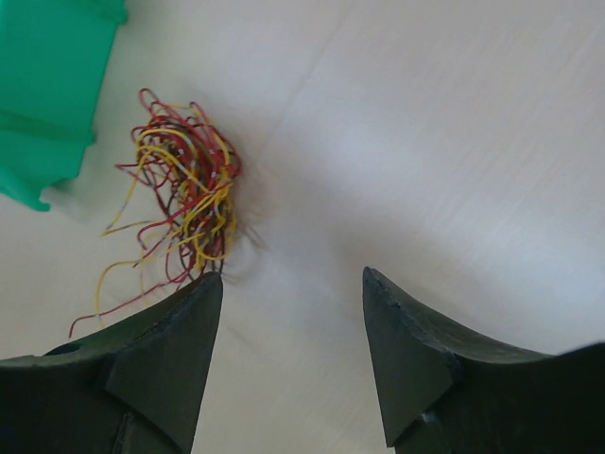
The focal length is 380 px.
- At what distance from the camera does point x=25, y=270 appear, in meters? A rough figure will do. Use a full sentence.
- The camera is separated from point x=25, y=270 by 0.30m.
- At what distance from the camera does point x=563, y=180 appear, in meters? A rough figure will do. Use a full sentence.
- The camera is separated from point x=563, y=180 by 0.18m.
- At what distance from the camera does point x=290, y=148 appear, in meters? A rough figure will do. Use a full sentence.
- The camera is separated from point x=290, y=148 by 0.22m.
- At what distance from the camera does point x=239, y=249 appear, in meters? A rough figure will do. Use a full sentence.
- The camera is separated from point x=239, y=249 by 0.24m.
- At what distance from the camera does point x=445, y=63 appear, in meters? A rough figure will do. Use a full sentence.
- The camera is separated from point x=445, y=63 by 0.20m.
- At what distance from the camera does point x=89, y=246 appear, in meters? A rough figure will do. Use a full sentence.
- The camera is separated from point x=89, y=246 by 0.27m.
